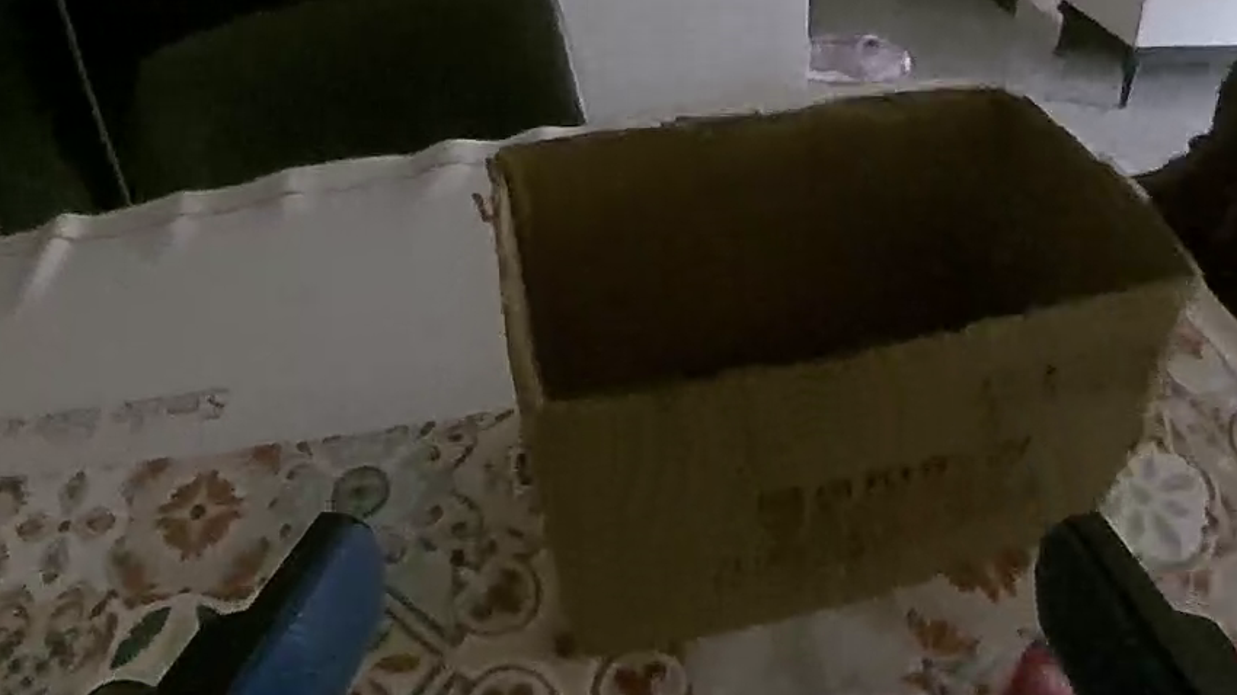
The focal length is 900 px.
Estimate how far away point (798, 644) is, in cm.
33.8
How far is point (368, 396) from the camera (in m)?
0.456
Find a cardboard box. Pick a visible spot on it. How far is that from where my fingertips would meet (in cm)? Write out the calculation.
Where the fingertips would meet: at (707, 512), depth ≈ 13.1 cm
Cardboard box: at (812, 390), depth ≈ 25.5 cm
Ahead = object depth - fingertip depth = 25.5 - 13.1 = 12.4 cm
Right of the fingertips ≈ 3.0 cm
Down from the fingertips ≈ -0.3 cm
Straight-line distance = √(ahead² + right² + down²) = √(12.4² + 3.0² + (-0.3)²) = 12.8 cm
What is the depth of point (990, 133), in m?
0.392
